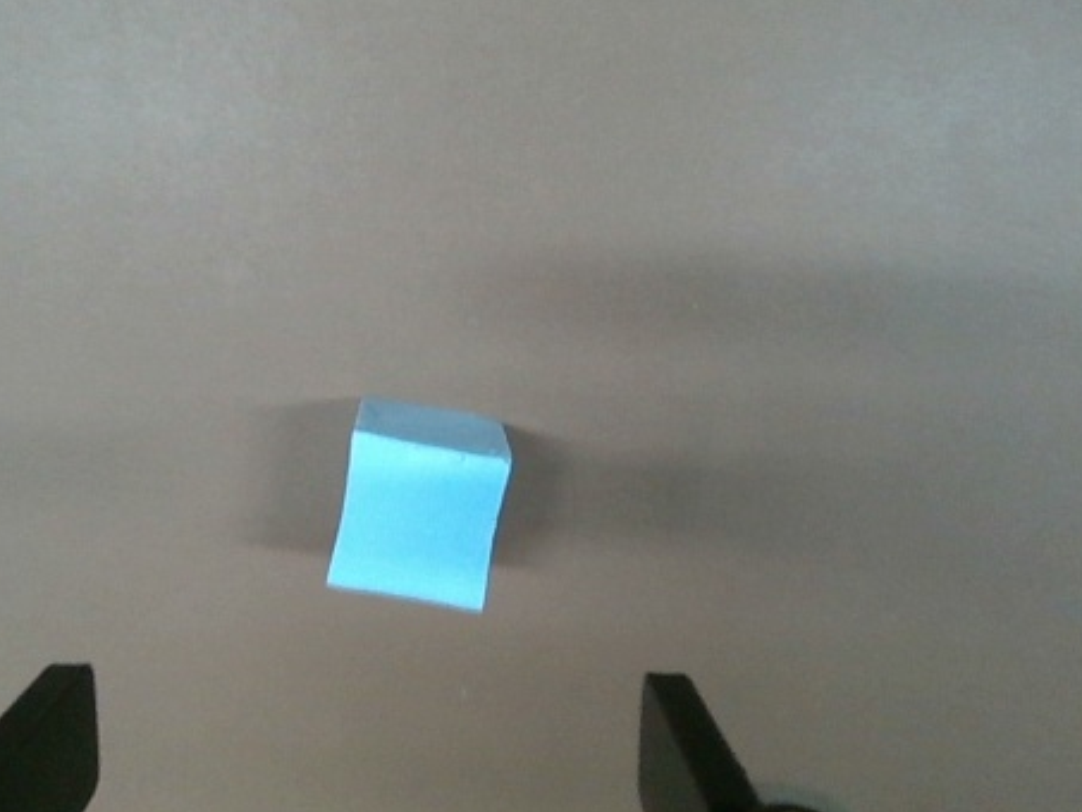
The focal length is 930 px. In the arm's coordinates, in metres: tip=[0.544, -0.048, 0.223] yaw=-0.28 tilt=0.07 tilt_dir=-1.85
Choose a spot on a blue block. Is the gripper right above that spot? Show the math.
Blue block: at (428, 471)
Going straight down, the gripper lands at: (399, 475)
Error right in the image ≈ 0.010 m
Error up in the image ≈ 0.001 m
Image right, in the arm's axes = (cos(yaw), sin(yaw)) = (cos(-0.28), sin(-0.28)) = (0.961, -0.276)
Image up, in the arm's axes = (-sin(yaw), cos(yaw)) = (0.276, 0.961)
Move = error right × image right + error up × image up = 0.010 × (0.961, -0.276) + 0.001 × (0.276, 0.961) = (0.010, -0.002) m
Goal = tip + move = (0.544, -0.048) + (0.010, -0.002) = (0.554, -0.050) m
Length of the move = √(0.010² + (-0.002)²) = 0.010 m
Lined up (within 0.02 m)? 0.010 < 0.02, so yes
